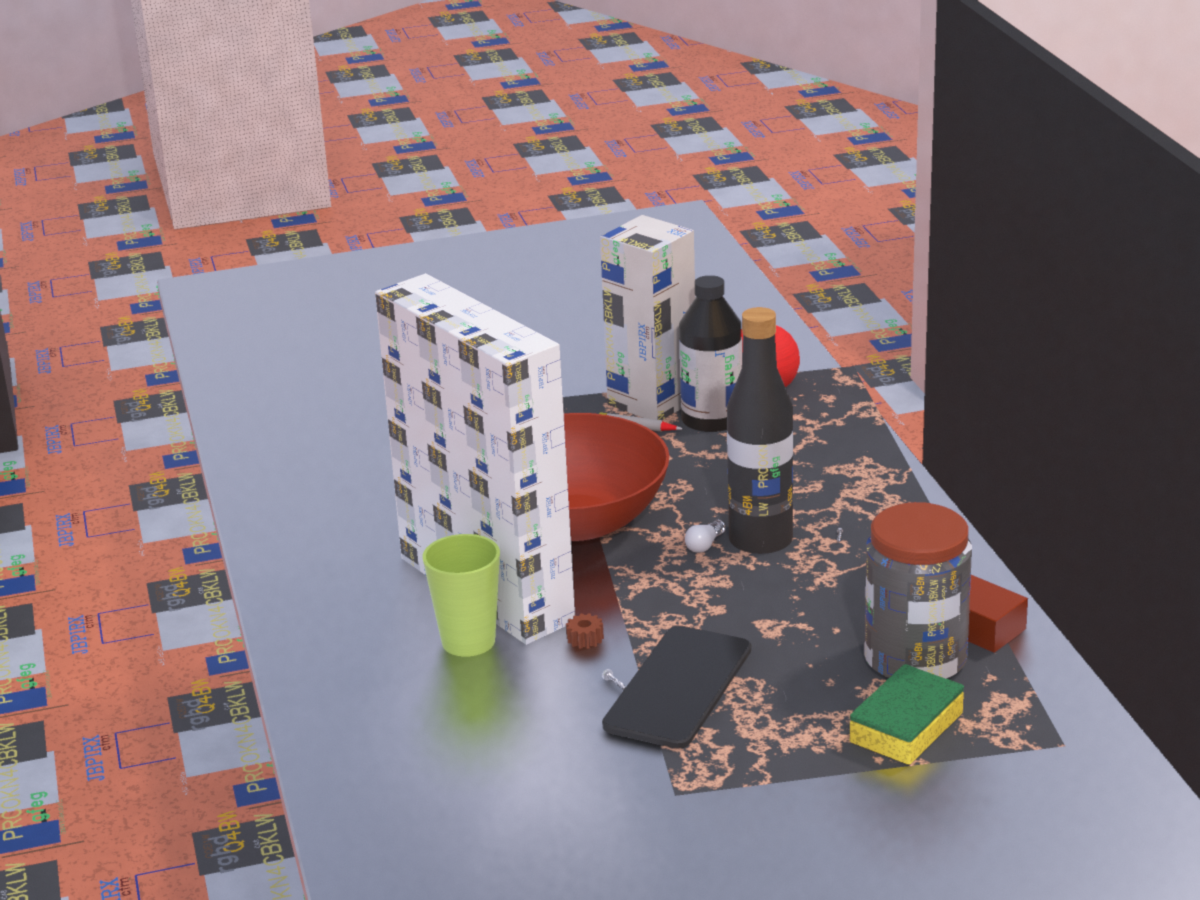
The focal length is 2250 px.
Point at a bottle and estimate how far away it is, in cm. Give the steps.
Pixel: (760, 443)
Edges: (727, 430), (792, 430)
Span in the image = 792 - 727 = 65 px
Physical span: about 5.9 cm
Depth = focal length * physical span / span in the image = 2250 * 5.9 / 65 = 204.2 cm
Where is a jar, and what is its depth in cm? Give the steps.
Pixel: (918, 589)
Edges: (916, 667), (919, 502)
Span in the image = sqrt((919 - 916)^2 + (667 - 502)^2) = 165 px
Physical span: about 13.7 cm
Depth = focal length * physical span / span in the image = 2250 * 13.7 / 165 = 186.8 cm
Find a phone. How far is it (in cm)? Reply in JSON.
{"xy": [677, 687], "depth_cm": 189.1}
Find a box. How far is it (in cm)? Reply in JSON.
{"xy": [479, 443], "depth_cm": 191.6}
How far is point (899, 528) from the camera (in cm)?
185.9
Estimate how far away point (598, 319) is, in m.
2.539
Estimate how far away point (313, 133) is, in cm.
479.0
